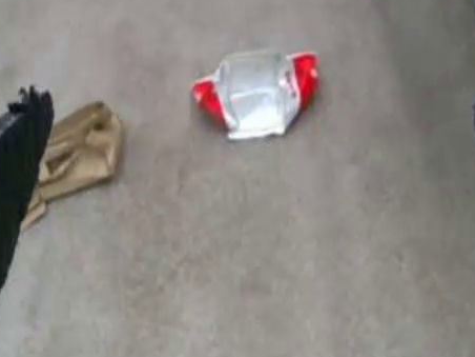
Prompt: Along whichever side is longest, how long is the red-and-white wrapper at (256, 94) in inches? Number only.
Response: 6.0

